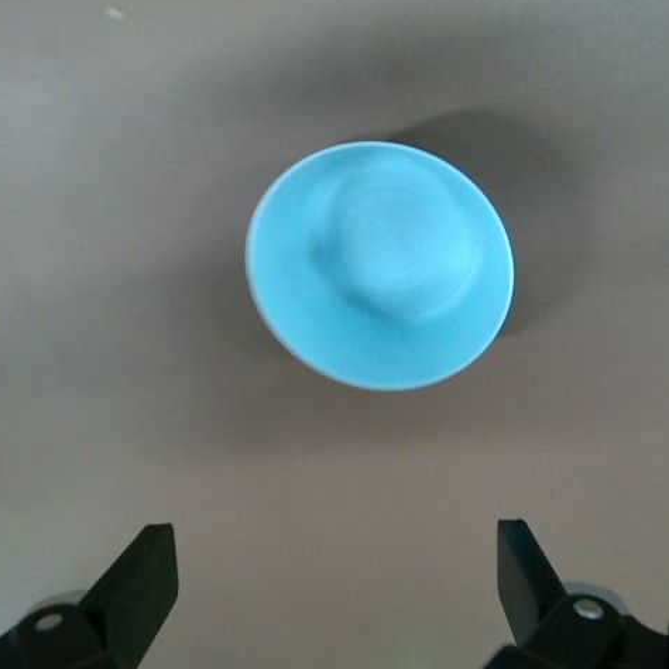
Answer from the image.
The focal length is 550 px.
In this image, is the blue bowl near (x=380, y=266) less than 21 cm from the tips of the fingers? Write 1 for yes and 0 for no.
1
